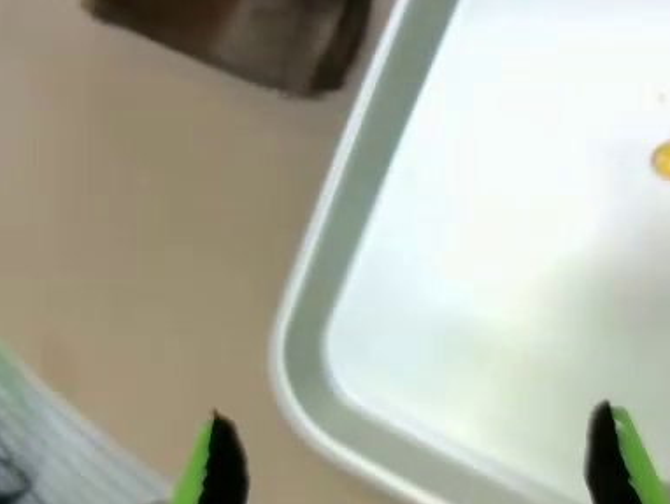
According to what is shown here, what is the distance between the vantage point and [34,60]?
15.07 inches

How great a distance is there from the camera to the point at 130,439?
1.309 feet

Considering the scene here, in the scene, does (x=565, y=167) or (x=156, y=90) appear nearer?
(x=565, y=167)

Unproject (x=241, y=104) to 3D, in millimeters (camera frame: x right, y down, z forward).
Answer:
(-49, -75, 321)

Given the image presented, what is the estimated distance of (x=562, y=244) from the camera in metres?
0.263

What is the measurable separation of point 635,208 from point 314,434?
17.7cm

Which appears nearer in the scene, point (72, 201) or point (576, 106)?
point (576, 106)

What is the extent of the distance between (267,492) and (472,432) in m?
0.133

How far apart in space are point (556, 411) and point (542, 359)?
27mm

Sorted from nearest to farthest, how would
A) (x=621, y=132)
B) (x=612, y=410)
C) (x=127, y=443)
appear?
(x=612, y=410) → (x=621, y=132) → (x=127, y=443)

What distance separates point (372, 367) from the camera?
1.012 ft

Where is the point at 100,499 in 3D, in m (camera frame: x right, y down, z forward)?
(-0.259, 0.269, 0.636)

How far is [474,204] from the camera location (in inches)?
10.84

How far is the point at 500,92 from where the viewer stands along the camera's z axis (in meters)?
0.263

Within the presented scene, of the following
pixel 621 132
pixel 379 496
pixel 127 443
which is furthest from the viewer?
pixel 127 443

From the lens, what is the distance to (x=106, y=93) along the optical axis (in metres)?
0.359

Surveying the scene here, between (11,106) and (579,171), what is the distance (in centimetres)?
36.4

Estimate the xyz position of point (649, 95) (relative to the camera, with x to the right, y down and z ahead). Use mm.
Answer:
(130, -65, 238)

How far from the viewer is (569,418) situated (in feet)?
0.897

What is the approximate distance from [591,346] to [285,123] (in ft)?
0.589

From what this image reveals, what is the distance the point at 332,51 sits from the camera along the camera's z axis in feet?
0.924

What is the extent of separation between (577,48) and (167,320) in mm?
263
